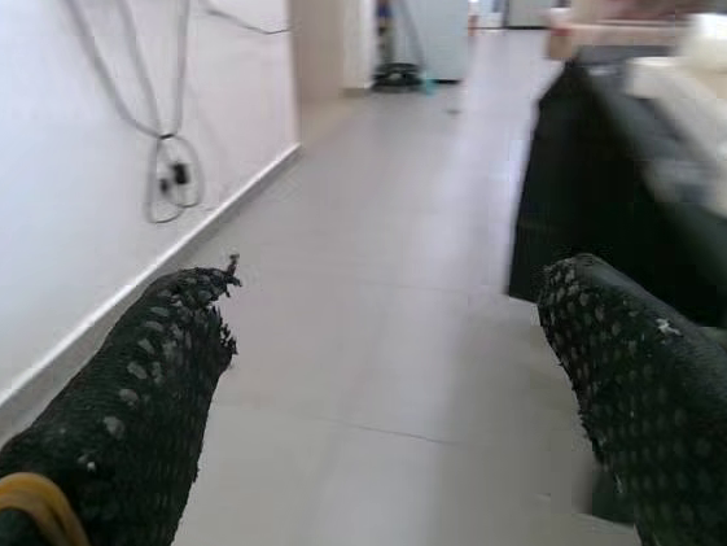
farther one between the spot at pixel <201, 357> and the spot at pixel <625, 77>: the spot at pixel <625, 77>
sensor-to-spot at pixel <603, 376> distance: 3.3 inches
the spot at pixel <106, 464> to the spot at pixel <603, 376> straight line: 2.8 inches
the spot at pixel <140, 328> camera range: 3.0 inches
